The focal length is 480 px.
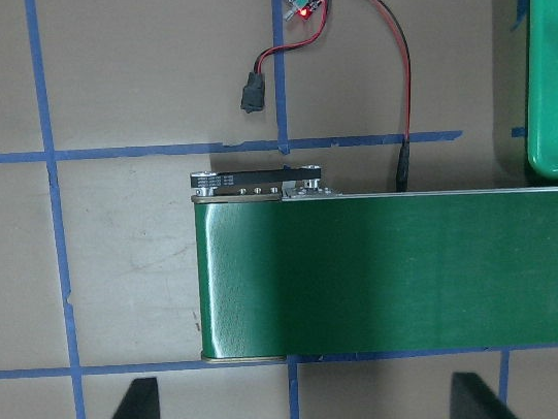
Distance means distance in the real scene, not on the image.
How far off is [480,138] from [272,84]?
222 mm

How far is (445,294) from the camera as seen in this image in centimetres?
45.2

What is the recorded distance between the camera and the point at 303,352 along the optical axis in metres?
0.451

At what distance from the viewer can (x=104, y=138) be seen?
0.483 meters

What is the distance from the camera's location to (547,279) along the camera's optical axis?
0.456 m

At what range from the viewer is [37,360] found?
1.698ft

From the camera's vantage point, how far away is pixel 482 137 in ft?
1.652

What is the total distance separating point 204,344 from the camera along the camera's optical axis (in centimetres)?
44.9

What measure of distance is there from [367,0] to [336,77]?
0.079 m

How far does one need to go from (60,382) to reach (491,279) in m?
0.465

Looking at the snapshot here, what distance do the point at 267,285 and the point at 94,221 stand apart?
0.657 ft

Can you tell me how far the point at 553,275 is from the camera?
0.456 metres

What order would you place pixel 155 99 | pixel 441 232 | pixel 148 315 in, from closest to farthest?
1. pixel 441 232
2. pixel 155 99
3. pixel 148 315

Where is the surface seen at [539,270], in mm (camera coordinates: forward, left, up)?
(454, -244, -58)

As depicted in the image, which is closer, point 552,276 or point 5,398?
point 552,276

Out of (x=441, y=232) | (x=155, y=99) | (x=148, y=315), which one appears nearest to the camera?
(x=441, y=232)

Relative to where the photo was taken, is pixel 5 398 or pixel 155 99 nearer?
pixel 155 99

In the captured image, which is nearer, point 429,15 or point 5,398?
point 429,15

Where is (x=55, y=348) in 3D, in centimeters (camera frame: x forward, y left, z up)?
(51.7, 24.6, -15.3)

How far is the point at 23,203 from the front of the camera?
48.9 centimetres

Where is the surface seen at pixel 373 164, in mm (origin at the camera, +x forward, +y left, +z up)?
(501, -98, 47)

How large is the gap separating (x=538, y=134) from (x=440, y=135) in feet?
0.302

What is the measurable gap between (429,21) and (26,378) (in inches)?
22.50
